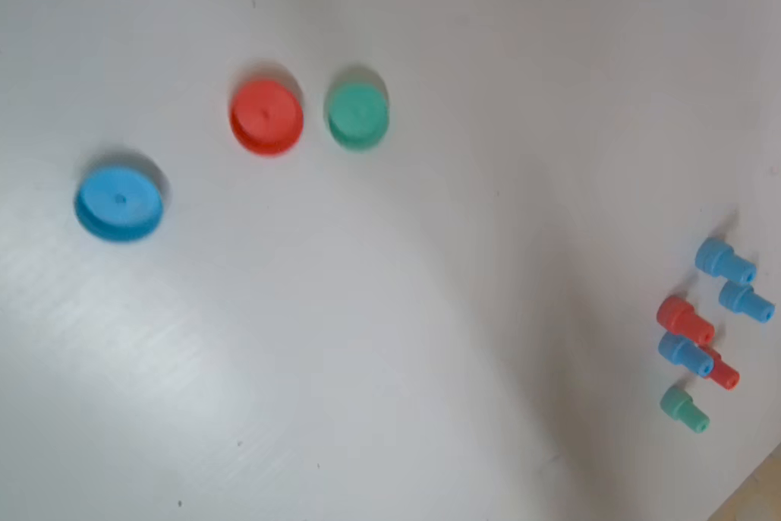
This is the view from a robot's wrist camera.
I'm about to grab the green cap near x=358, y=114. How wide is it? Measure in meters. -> 0.026 meters
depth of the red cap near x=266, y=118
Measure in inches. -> 7.7 inches
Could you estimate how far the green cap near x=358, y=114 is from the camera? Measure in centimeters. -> 21.5 centimeters
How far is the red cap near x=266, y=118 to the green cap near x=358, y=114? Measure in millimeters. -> 38 millimeters
